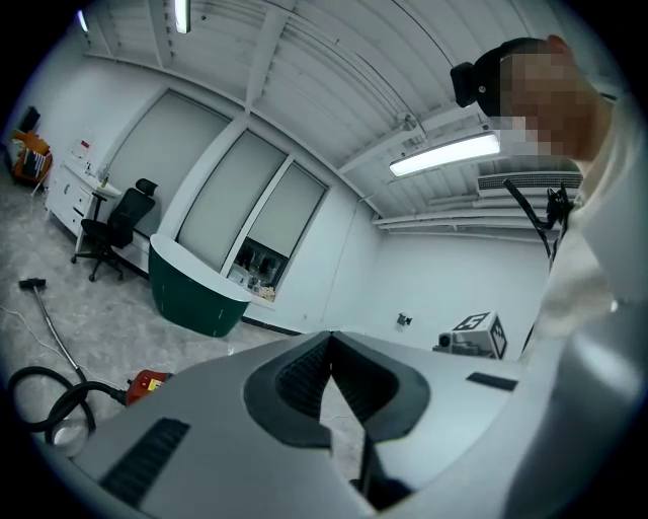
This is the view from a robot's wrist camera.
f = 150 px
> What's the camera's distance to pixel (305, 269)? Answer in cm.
236.7 cm, roughly.
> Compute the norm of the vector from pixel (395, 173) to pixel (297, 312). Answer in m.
2.420 m
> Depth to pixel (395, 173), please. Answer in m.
It's roughly 1.637 m from the lens.
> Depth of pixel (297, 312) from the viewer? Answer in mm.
The depth is 2362 mm.
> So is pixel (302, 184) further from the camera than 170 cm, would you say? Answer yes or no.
yes
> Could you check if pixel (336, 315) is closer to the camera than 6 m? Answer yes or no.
yes
